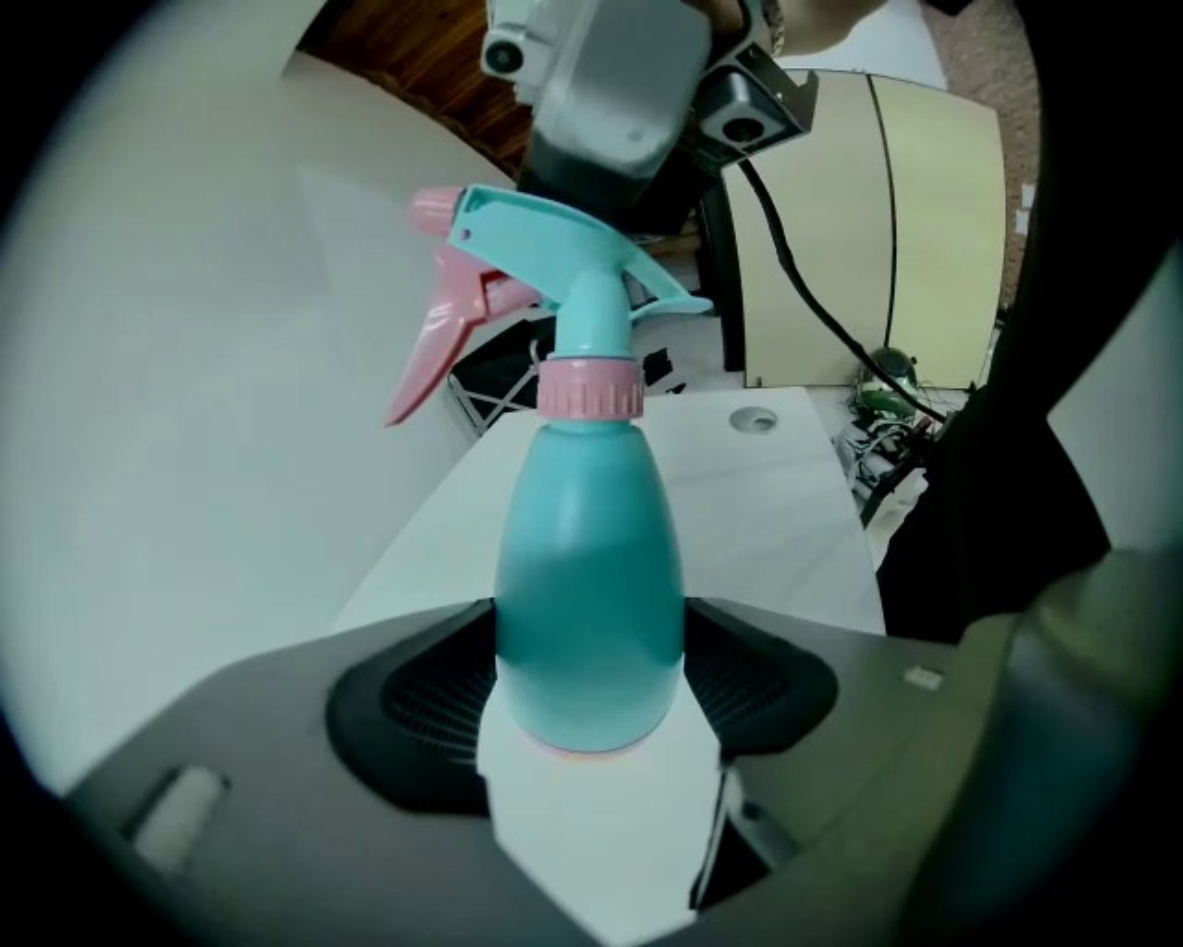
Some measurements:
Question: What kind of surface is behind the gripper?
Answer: It is a white tabletop with a round hole near its far edge.

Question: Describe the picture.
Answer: A fisheye view shows a teal and pink spray bottle between two black gripper fingers, with a white table, a pale wall and another grey device with cameras behind it.

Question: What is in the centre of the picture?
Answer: It is a teal spray bottle with a pink trigger.

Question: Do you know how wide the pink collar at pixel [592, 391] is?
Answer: 1.5 cm

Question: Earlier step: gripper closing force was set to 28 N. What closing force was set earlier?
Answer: 28 N

